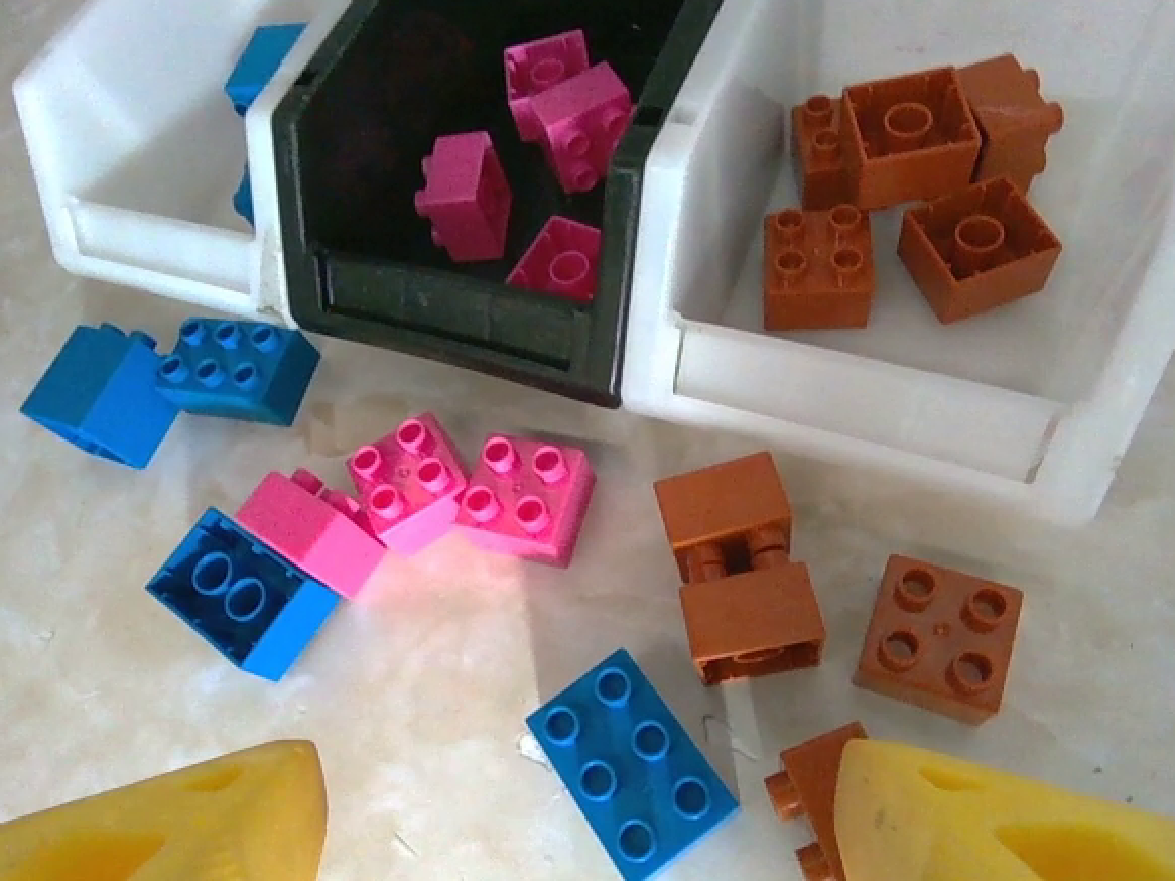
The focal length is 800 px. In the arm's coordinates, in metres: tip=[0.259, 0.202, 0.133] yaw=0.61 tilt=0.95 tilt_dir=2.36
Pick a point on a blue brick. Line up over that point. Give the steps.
Blue brick: pixel (645, 787)
Spot straight below the gripper: (687, 834)
Gap right in the image ≈ -0.010 m
Gap up in the image ≈ 0.010 m
Image right, in the arm's axes = (cos(yaw), sin(yaw)) = (cos(0.61), sin(0.61)) = (0.820, 0.573)
Image up, in the arm's axes = (-sin(yaw), cos(yaw)) = (-0.573, 0.820)
Move = gap right * image right + gap up * image up = -0.010 * (0.820, 0.573) + 0.010 * (-0.573, 0.820) = (-0.014, 0.002) m
New position = tip + move = (0.259, 0.202) + (-0.014, 0.002) = (0.245, 0.204) m
Length of the move = sqrt((-0.014)^2 + 0.002^2) = 0.014 m
Lined up before moving (within 0.02 m)? 0.014 < 0.02, so yes
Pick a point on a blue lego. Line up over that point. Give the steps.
Blue lego: pixel (95, 398)
Spot straight below the gripper: (687, 834)
Gap right in the image ≈ -0.191 m
Gap up in the image ≈ 0.138 m
Image right, in the arm's axes = (cos(yaw), sin(yaw)) = (cos(0.61), sin(0.61)) = (0.820, 0.573)
Image up, in the arm's axes = (-sin(yaw), cos(yaw)) = (-0.573, 0.820)
Move = gap right * image right + gap up * image up = -0.191 * (0.820, 0.573) + 0.138 * (-0.573, 0.820) = (-0.236, 0.004) m
New position = tip + move = (0.259, 0.202) + (-0.236, 0.004) = (0.023, 0.206) m
Length of the move = sqrt((-0.236)^2 + 0.004^2) = 0.236 m
Lined up before moving (within 0.02 m)? 0.236 >= 0.02, so no
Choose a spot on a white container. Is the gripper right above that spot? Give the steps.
White container: pixel (1012, 404)
Spot straight below the gripper: (687, 834)
Gap right in the image ≈ 0.084 m
Gap up in the image ≈ 0.089 m
Image right, in the arm's axes = (cos(yaw), sin(yaw)) = (cos(0.61), sin(0.61)) = (0.820, 0.573)
Image up, in the arm's axes = (-sin(yaw), cos(yaw)) = (-0.573, 0.820)
Move = gap right * image right + gap up * image up = 0.084 * (0.820, 0.573) + 0.089 * (-0.573, 0.820) = (0.018, 0.121) m
New position = tip + move = (0.259, 0.202) + (0.018, 0.121) = (0.277, 0.323) m
Length of the move = sqrt(0.018^2 + 0.121^2) = 0.122 m
Lined up (within 0.02 m)? 0.122 >= 0.02, so no
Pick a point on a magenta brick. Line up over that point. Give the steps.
Magenta brick: pixel (466, 196)
Spot straight below the gripper: (687, 834)
Gap right in the image ≈ -0.059 m
Gap up in the image ≈ 0.196 m
Image right, in the arm's axes = (cos(yaw), sin(yaw)) = (cos(0.61), sin(0.61)) = (0.820, 0.573)
Image up, in the arm's axes = (-sin(yaw), cos(yaw)) = (-0.573, 0.820)
Move = gap right * image right + gap up * image up = -0.059 * (0.820, 0.573) + 0.196 * (-0.573, 0.820) = (-0.161, 0.127) m
New position = tip + move = (0.259, 0.202) + (-0.161, 0.127) = (0.098, 0.329) m
Length of the move = sqrt((-0.161)^2 + 0.127^2) = 0.205 m
Lined up before moving (within 0.02 m)? 0.205 >= 0.02, so no
